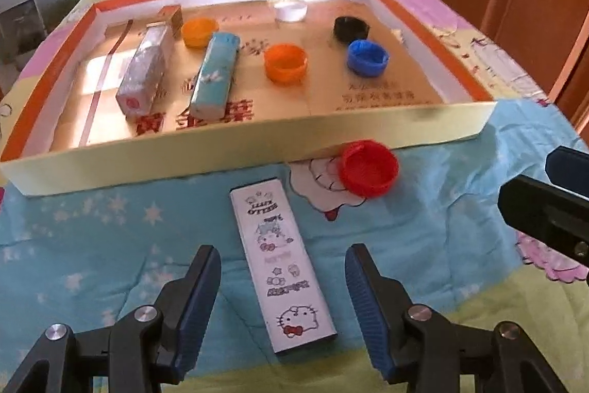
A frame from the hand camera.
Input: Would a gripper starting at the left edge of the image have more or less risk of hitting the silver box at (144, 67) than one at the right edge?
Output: more
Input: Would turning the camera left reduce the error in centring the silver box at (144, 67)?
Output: yes
